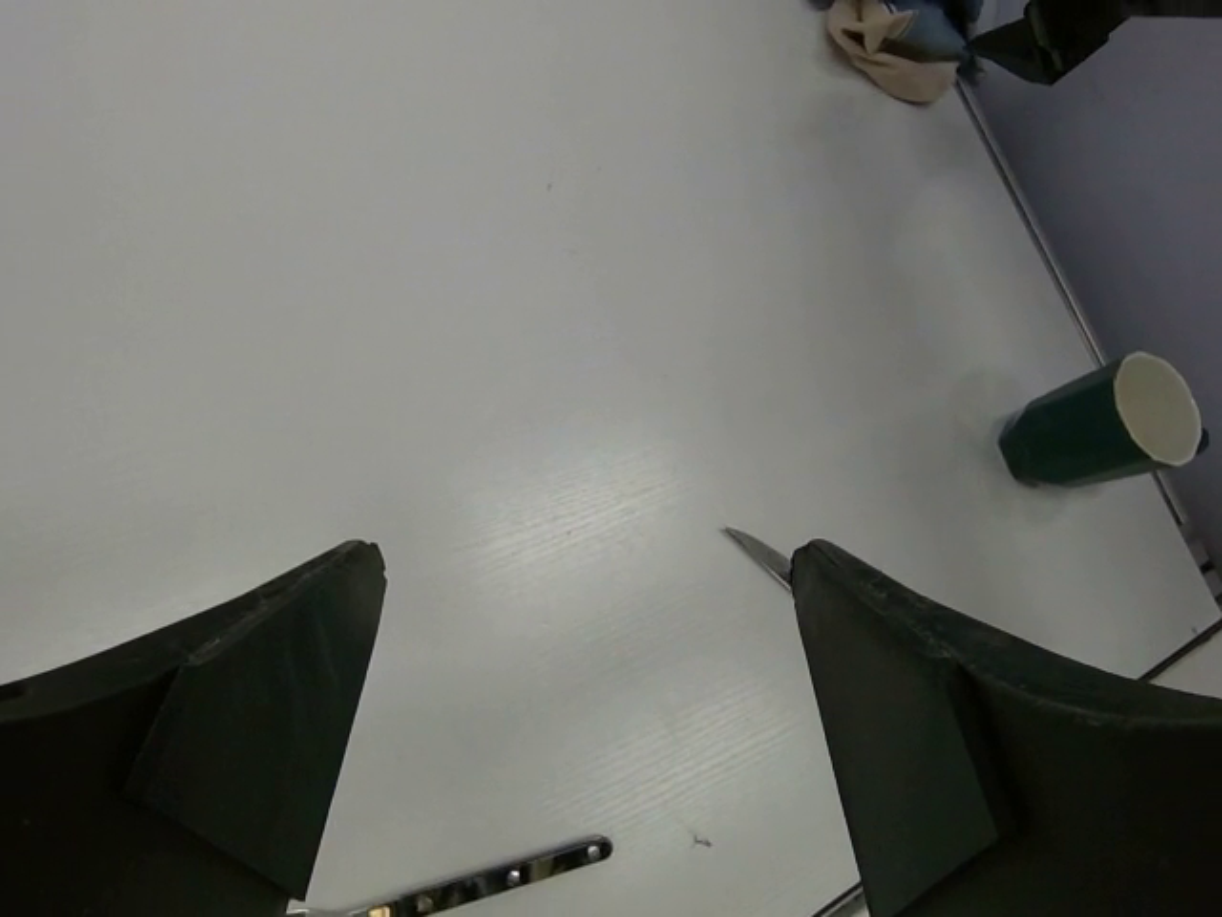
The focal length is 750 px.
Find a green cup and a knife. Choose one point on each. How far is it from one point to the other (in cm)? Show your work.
Green cup: pixel (1098, 426), depth ≈ 51.2 cm
Knife: pixel (758, 551), depth ≈ 49.4 cm
Gap in the image plane ≈ 25.4 cm
Depth gap = 51.2 - 49.4 = 1.8 cm
Straight-line distance = sqrt(gap in the image plane^2 + depth gap^2) = sqrt(25.4^2 + 1.8^2) = 25.5 cm
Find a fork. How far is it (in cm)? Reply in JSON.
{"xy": [480, 885], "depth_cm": 38.1}
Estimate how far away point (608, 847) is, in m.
0.410
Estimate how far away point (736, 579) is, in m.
0.483
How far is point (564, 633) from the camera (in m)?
0.434
